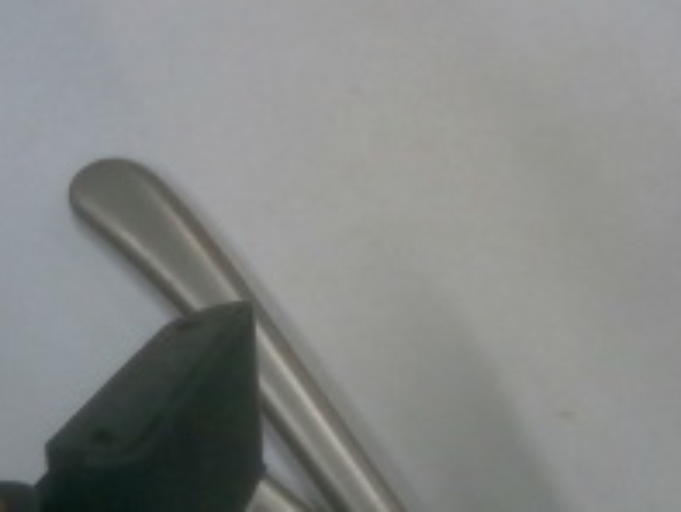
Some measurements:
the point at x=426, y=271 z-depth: 16.7 centimeters.
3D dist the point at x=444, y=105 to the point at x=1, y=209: 10.4 centimeters.
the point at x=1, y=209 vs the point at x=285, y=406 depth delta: 2.4 centimeters.
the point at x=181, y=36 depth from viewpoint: 19.5 centimeters.
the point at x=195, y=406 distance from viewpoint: 7.9 centimeters.
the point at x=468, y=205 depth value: 17.2 centimeters.
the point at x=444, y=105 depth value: 18.3 centimeters.
